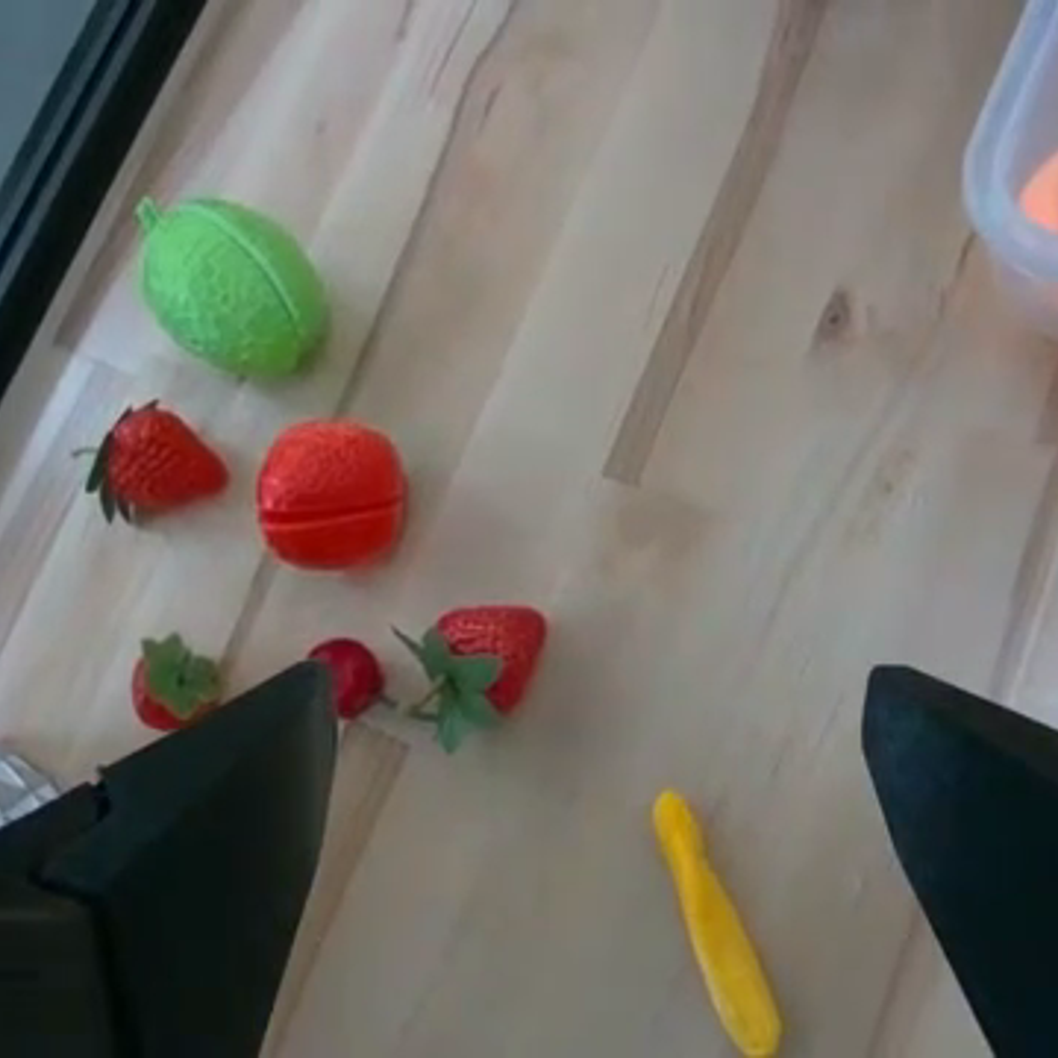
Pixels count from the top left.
**Question:** How wide should I open the fingers to get around the red ball? Give it in centimetres. Roughly is fine. Return JSON.
**Answer:** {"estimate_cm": 4}

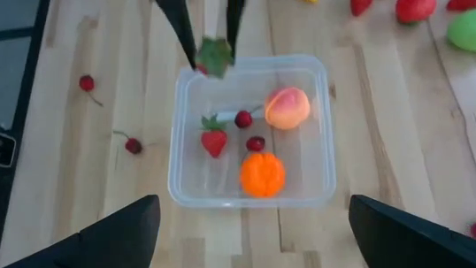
**Question:** How wide should I open the fingers to get around the pink peach-like ball at pixel 287,106? Give it in centimetres. Roughly is fine. Return JSON.
**Answer:** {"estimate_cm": 5}

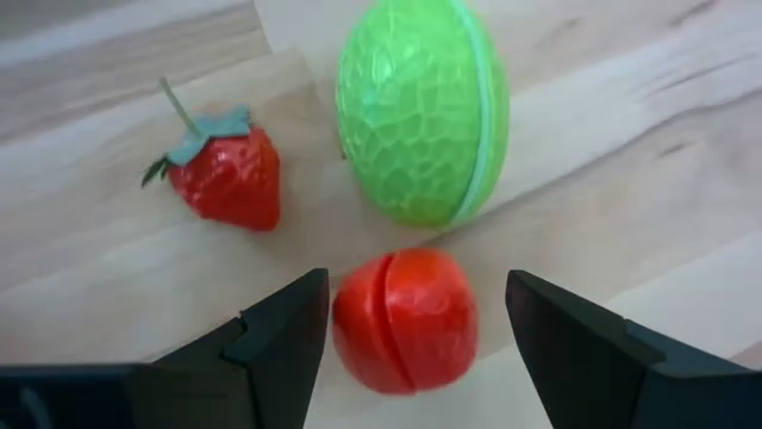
**Question:** How wide should I open the fingers to get around the red round fruit? Give it in centimetres. Roughly is fine. Return JSON.
**Answer:** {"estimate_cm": 4}

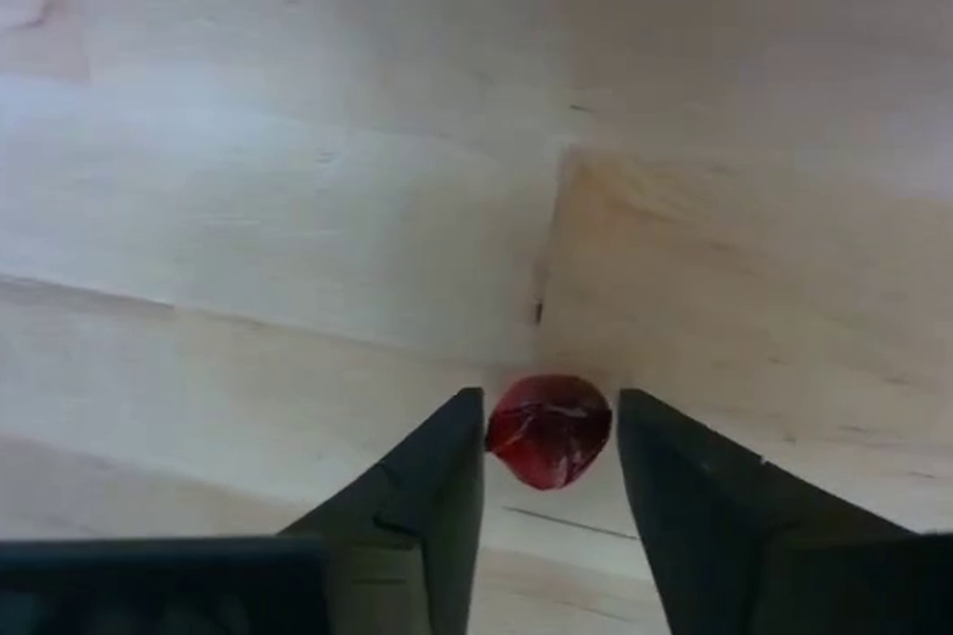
**Question:** How wide should I open the fingers to get around the red cherry? Give it in centimetres. Roughly is fine. Return JSON.
**Answer:** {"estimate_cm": 2}

